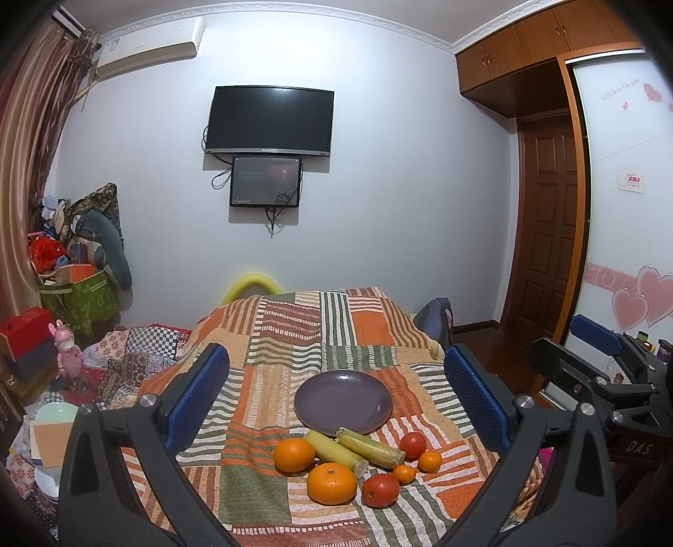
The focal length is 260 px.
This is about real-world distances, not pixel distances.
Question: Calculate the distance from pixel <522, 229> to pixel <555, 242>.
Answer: roughly 37 cm

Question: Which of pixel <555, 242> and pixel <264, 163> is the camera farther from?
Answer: Pixel <555, 242> is the farther one.

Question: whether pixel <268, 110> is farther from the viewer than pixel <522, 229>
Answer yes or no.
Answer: No

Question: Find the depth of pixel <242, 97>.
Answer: I'd say 116 cm.

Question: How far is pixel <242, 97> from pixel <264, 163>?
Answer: Just about 45 cm.

